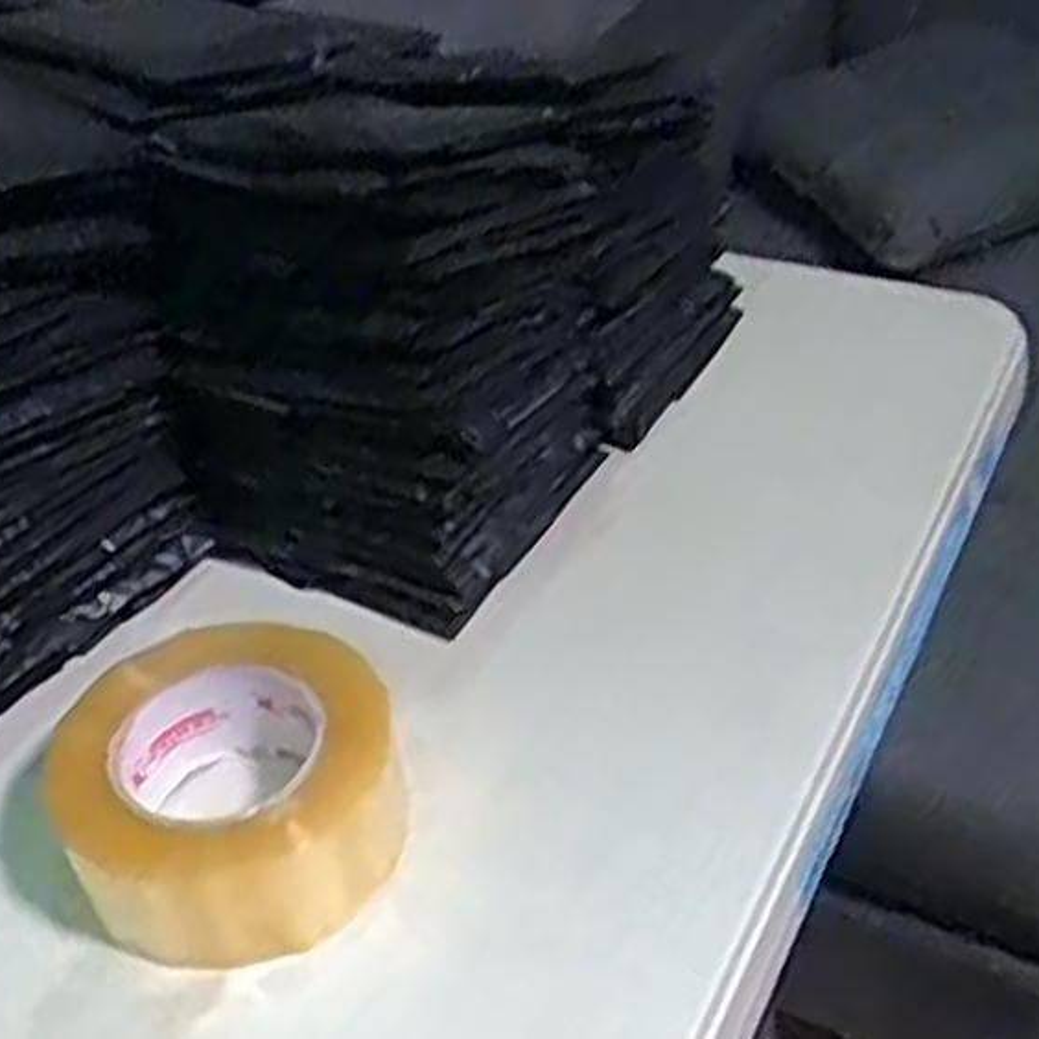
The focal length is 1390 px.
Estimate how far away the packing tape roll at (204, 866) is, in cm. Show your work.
Endpoints: (44, 797), (408, 797)
Real size ≈ 13.8 cm
Size in pixels = 408 − 44 = 364 px
Depth = focal length × real size ÷ size in pixels = 1390 × 13.8 ÷ 364 = 52.7 cm
